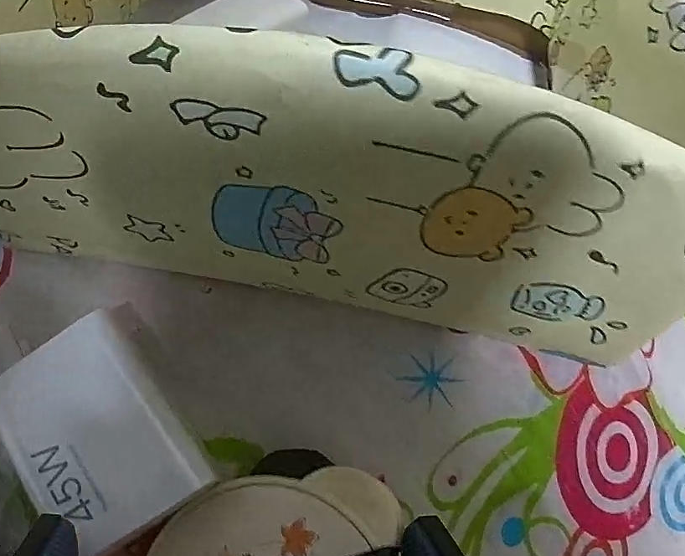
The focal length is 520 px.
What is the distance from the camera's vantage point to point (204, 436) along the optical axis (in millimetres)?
139

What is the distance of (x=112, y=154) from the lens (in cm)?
9.5

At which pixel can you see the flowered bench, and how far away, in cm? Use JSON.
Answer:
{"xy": [620, 452], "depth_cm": 15.5}

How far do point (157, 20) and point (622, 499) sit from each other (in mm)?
255

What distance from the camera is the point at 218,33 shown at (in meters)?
0.07

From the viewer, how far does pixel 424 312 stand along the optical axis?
14.3 cm

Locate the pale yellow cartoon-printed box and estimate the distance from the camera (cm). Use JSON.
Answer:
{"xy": [327, 193], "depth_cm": 9.9}

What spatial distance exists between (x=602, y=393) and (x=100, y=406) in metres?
0.16

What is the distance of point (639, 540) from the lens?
0.14 metres

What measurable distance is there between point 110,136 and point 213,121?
2.2 centimetres

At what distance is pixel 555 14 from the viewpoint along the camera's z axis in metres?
0.19

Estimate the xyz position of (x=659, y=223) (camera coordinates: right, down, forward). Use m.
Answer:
(0.061, -0.013, 0.086)

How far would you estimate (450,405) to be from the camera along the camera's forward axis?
15.3cm

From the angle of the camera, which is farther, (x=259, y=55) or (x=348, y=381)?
(x=348, y=381)

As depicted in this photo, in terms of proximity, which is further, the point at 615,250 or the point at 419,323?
the point at 419,323

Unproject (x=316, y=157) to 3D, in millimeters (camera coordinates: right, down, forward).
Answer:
(-4, -21, 90)

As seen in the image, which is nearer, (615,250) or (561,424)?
(615,250)

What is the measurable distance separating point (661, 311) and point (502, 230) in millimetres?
52

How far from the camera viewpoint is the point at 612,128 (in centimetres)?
7.3
